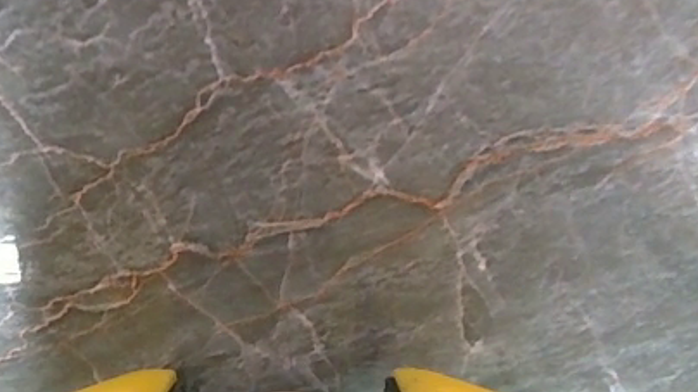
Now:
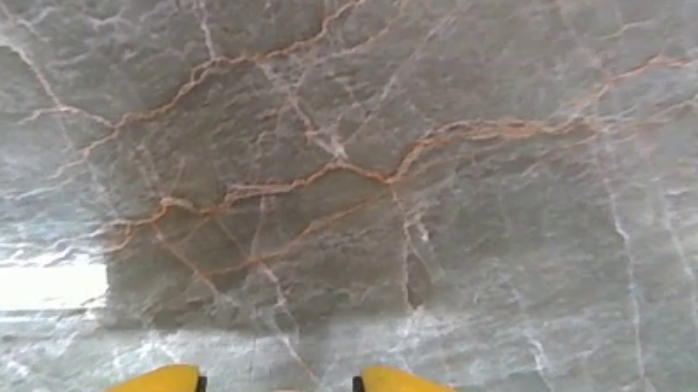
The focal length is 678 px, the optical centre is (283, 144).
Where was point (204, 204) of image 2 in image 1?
[222, 247]
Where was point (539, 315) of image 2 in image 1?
[615, 341]
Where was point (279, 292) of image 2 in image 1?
[314, 338]
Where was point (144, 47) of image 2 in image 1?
[137, 70]
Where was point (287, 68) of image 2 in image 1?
[312, 83]
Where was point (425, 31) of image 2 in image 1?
[478, 28]
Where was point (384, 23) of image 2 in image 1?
[427, 21]
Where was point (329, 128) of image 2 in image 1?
[365, 150]
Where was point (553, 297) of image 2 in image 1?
[631, 321]
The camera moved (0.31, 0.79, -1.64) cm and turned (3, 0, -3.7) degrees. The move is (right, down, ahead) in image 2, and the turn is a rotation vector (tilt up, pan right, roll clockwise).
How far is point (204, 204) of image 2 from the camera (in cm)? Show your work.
In image 1: (222, 247)
Lens distortion: small
Corrected for the turn = (222, 247) rotated by (-3, 0, 3.7) degrees = (214, 279)
Shift in y = 279 - 204 = 75 px
Pixels from centre = 279 - 144 = 135 px
Depth = (focal length × move down - pixels from centre × move ahead) / shift = (678 × 0.79 - 135 × (-1.64)) / 75 = (535.62 - (-221.4)) / 75 = 757.02 / 75 = 10.1 cm
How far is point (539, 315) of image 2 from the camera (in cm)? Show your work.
In image 1: (615, 341)
Lens distortion: small
Corrected for the turn = (615, 341) rotated by (-3, 0, 3.7) degrees = (606, 402)
Shift in y = 402 - 315 = 87 px
Pixels from centre = 402 - 144 = 258 px
Depth = (focal length × move down - pixels from centre × move ahead) / shift = (678 × 0.79 - 258 × (-1.64)) / 87 = (535.62 - (-423.12)) / 87 = 958.74 / 87 = 11.0 cm
